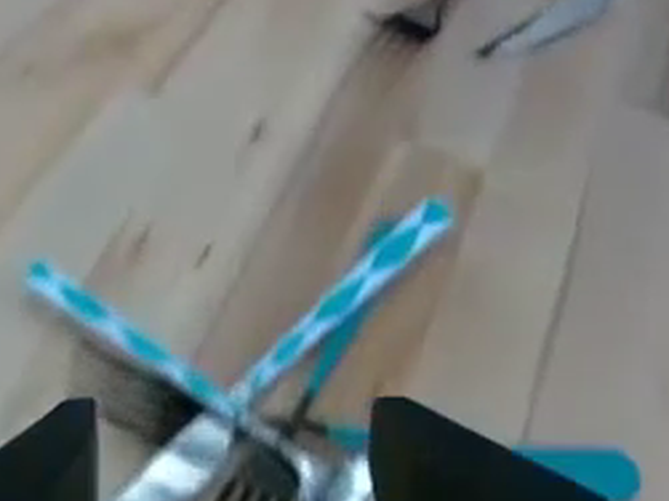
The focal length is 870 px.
What's the depth of point 382,438 in this frame, in m? 0.106 m
Would you say point 443,283 or point 617,179 is farther from the camera? point 617,179
Depth estimate for point 571,433, please. Answer in m. 0.339 m
Find the depth of point 201,99. Answer in m. 0.416 m
Please report the distance between the lens and point 59,499. Answer in m. 0.076 m
